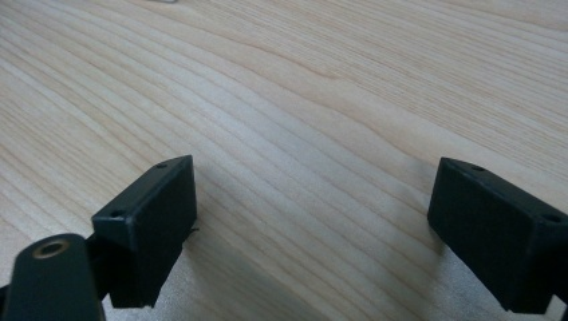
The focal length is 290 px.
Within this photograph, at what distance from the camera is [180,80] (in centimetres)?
12.9

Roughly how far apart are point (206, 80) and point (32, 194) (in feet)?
0.257

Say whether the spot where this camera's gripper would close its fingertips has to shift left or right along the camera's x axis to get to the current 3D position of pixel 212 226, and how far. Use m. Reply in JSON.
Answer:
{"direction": "left", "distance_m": 0.033}

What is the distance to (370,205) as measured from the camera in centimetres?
10.2

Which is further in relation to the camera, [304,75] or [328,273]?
[304,75]

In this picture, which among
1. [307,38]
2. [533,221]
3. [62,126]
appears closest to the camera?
[533,221]

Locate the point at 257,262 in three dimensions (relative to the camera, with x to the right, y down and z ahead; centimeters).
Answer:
(-0.8, 3.3, 9.4)

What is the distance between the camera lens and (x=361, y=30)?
0.144m

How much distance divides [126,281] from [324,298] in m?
0.056

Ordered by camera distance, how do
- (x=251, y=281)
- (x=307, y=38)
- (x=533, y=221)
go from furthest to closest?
(x=307, y=38)
(x=251, y=281)
(x=533, y=221)

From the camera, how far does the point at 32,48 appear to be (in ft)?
0.459

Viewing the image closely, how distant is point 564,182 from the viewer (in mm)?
105

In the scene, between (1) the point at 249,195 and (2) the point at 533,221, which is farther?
(1) the point at 249,195

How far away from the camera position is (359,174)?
0.108m

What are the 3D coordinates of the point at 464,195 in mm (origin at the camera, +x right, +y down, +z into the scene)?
(47, 9, 75)

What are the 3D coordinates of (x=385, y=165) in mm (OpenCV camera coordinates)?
(38, 2, 109)

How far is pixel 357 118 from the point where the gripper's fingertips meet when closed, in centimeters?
3.3

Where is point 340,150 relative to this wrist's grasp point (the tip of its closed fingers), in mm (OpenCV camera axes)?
(13, -10, 0)

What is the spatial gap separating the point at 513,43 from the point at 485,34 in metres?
0.013

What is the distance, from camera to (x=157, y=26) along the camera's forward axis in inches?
5.76

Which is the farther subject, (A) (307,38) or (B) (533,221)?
(A) (307,38)

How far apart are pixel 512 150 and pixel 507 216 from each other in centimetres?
6.6

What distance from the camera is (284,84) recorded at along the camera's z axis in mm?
128

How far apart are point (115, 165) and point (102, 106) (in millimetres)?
31

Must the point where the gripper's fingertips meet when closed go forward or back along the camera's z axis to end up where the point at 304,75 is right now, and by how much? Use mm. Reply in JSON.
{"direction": "forward", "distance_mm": 18}

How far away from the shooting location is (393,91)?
126 millimetres
